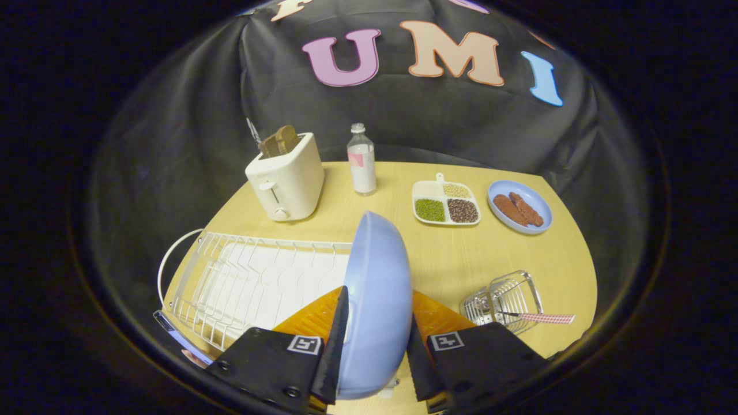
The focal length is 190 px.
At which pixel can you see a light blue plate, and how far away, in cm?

(x=377, y=299), 8cm

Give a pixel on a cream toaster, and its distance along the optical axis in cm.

(x=286, y=178), 34cm

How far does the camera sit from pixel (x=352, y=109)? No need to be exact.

61cm.

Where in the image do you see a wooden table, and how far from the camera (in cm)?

(x=461, y=253), 33cm

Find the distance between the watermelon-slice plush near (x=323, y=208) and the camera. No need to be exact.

Not in view.

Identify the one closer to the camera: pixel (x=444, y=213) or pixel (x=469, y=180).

Pixel (x=444, y=213).

